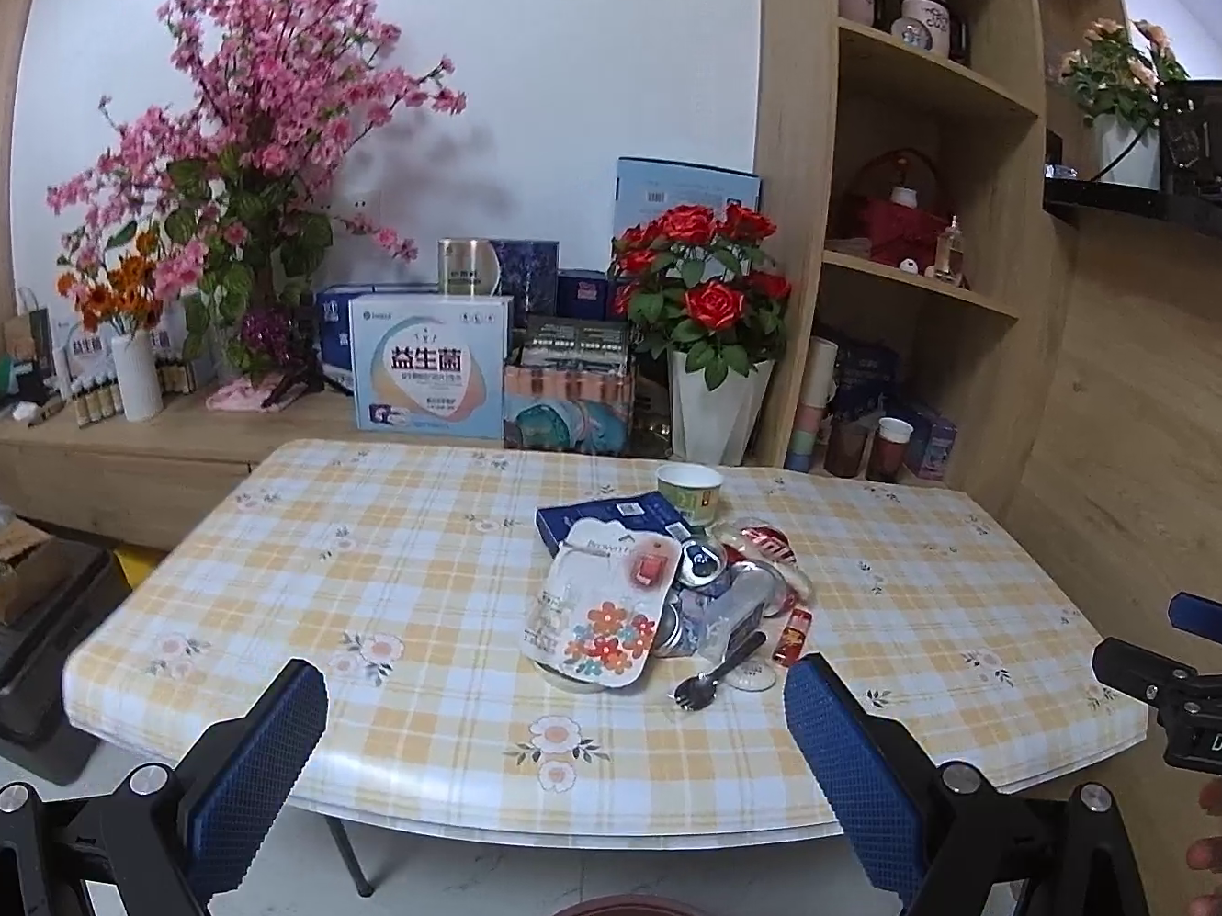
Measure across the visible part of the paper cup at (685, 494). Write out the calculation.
Physical size ≈ 7.4 cm
Edge pixels: (659, 491), (719, 499)
Size in the image = √((719 - 659)² + (499 - 491)²) = 61 px
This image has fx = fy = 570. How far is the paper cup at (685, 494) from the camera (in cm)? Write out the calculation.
Distance = focal length × physical size / size in the image = 570 × 7.4 / 61 = 69.1 cm
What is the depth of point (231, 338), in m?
1.039
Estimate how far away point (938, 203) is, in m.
0.860
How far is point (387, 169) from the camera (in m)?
1.010
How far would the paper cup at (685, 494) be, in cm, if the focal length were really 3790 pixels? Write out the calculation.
Distance = focal length × physical size / size in the image = 3790 × 7.4 / 61 = 459.8 cm
